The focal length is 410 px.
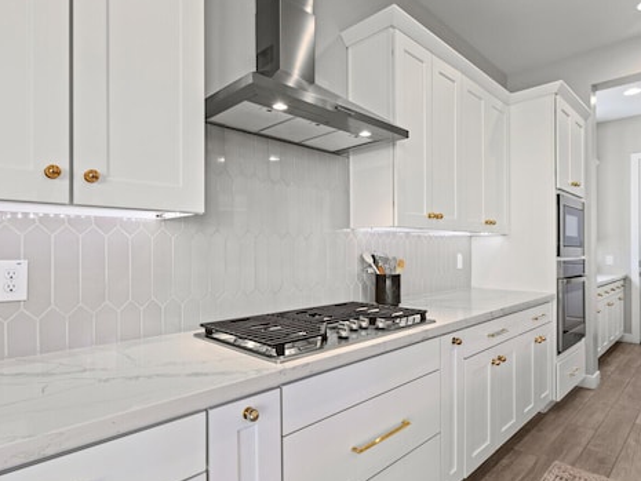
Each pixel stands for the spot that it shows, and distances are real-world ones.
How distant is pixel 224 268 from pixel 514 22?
115 inches

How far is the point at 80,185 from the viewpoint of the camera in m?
1.08

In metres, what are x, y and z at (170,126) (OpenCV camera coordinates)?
(-0.45, -0.34, 1.25)

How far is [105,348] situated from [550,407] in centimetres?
315

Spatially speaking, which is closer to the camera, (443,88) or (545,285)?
(443,88)

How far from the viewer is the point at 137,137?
3.86ft

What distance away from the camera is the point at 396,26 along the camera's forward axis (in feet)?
6.75

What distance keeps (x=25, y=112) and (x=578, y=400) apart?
154 inches

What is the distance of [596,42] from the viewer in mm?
3400

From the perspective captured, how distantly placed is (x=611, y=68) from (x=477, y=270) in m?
2.03

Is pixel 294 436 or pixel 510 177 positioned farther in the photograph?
pixel 510 177

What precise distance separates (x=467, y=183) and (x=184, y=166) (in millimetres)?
1938

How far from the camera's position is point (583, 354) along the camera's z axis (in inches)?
134

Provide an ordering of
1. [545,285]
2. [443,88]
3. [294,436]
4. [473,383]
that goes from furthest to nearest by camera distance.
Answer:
[545,285], [443,88], [473,383], [294,436]

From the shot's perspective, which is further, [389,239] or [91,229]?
[389,239]

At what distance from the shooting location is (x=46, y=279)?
4.12ft

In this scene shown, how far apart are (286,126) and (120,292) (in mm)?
894

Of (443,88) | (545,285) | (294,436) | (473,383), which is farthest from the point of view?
(545,285)

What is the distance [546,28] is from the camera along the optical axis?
126 inches

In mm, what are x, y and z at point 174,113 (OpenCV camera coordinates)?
(-440, -381, 1258)

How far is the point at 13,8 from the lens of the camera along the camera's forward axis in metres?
0.99

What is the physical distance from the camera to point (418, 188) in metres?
2.21

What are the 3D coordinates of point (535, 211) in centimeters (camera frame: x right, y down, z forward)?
(157, -21, 300)
